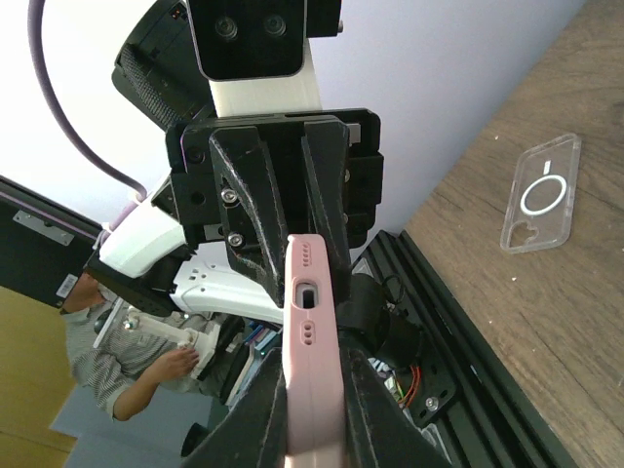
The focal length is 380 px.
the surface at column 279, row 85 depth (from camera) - 16.3cm
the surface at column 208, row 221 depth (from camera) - 18.9cm
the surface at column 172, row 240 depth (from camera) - 38.9cm
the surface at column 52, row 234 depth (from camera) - 81.4cm
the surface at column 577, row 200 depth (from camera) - 40.3cm
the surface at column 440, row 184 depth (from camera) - 65.4cm
